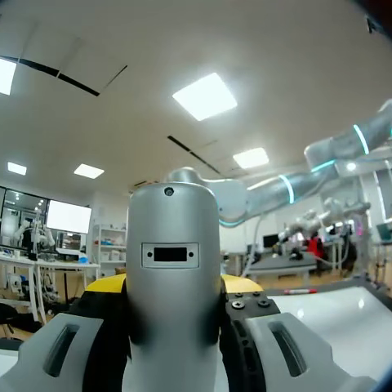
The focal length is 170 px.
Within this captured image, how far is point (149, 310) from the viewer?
0.065 meters

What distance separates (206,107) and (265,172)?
2688mm

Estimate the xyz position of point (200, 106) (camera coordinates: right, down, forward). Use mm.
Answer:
(78, -1098, 1930)

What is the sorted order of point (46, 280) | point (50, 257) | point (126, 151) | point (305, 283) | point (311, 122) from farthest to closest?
point (126, 151) → point (311, 122) → point (46, 280) → point (50, 257) → point (305, 283)

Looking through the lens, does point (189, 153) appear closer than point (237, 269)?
Yes

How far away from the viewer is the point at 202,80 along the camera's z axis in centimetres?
155.4

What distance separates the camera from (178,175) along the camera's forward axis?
42.8 cm

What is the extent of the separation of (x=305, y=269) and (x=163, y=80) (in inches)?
91.67

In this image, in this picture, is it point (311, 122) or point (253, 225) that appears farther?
point (253, 225)

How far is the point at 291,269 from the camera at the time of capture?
1210mm

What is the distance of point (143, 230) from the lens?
0.076 metres

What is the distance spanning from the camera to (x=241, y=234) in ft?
16.763

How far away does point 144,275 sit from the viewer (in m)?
0.070

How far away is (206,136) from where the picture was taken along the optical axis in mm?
2710

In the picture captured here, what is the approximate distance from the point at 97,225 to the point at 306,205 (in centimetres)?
602.6

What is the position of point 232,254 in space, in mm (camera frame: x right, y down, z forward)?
(1140, 1770, 5020)

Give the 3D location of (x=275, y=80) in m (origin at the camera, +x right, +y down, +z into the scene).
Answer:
(0.993, -1.377, 1.573)

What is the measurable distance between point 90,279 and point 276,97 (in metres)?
5.355

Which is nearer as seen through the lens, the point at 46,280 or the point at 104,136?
the point at 46,280

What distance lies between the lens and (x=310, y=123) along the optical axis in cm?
222.9

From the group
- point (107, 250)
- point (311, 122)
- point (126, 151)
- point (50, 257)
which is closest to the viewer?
point (50, 257)

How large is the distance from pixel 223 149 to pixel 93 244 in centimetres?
413.1

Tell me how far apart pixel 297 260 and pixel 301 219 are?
440 mm
